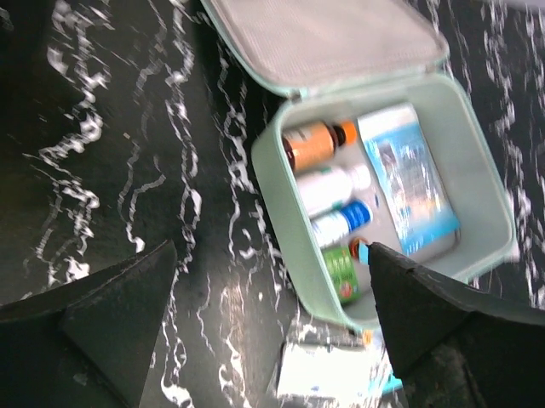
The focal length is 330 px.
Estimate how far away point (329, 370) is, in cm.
35.5
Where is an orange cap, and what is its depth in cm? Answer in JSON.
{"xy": [351, 131], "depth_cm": 37.6}
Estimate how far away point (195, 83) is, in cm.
37.0
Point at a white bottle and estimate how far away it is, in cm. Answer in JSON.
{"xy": [326, 189], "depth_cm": 34.5}
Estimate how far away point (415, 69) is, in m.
0.360
